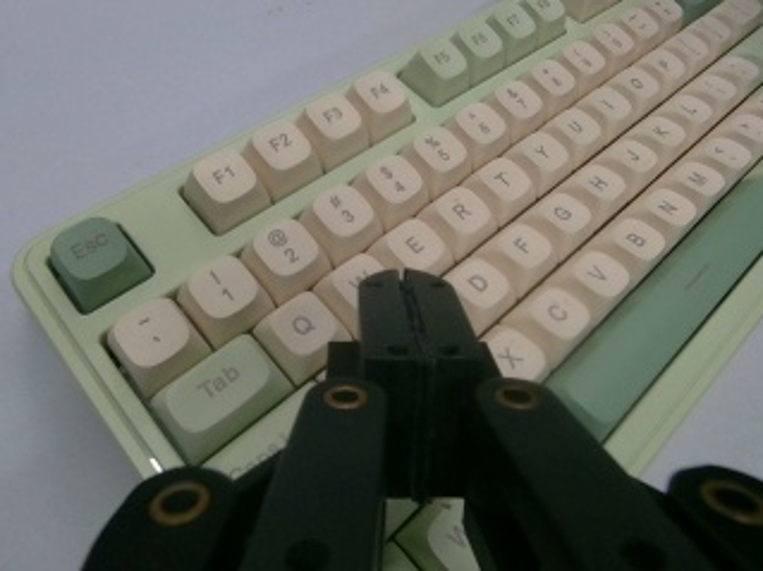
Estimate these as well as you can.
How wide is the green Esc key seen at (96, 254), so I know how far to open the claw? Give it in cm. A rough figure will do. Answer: about 2 cm
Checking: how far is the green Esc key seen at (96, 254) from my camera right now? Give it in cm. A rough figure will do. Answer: about 12 cm
